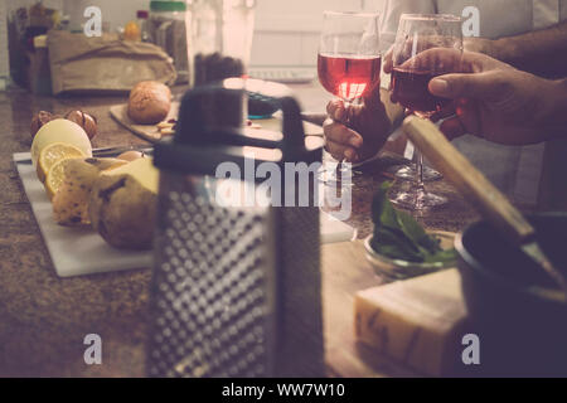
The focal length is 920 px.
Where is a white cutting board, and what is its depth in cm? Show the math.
Pixel: (95, 248)
Edge pixels: (39, 228), (352, 238)
Span in the image = sqrt((352 - 39)**2 + (238 - 228)**2) = 313 px
True span ~ 28.1 cm
Depth = focal length * true span / span in the image = 920 * 28.1 / 313 = 82.6 cm
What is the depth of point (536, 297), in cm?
59.8
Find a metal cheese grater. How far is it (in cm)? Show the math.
Pixel: (233, 255)
Edge pixels: (218, 86), (243, 375)
Span in the image = sqrt((243 - 218)**2 + (375 - 86)**2) = 290 px
True span ~ 19.9 cm
Depth = focal length * true span / span in the image = 920 * 19.9 / 290 = 63.1 cm
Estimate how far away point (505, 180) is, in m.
1.413
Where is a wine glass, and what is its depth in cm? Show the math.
Pixel: (418, 82)
Edge pixels: (413, 210), (423, 14)
Span in the image = sqrt((423 - 413)**2 + (210 - 14)**2) = 196 px
True span ~ 20.8 cm
Depth = focal length * true span / span in the image = 920 * 20.8 / 196 = 97.6 cm
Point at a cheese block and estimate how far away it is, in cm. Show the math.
Pixel: (415, 321)
Edge pixels: (355, 314), (464, 328)
Span in the image = sqrt((464 - 355)**2 + (328 - 314)**2) = 110 px
True span ~ 7.8 cm
Depth = focal length * true span / span in the image = 920 * 7.8 / 110 = 65.2 cm
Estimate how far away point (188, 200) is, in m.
0.630
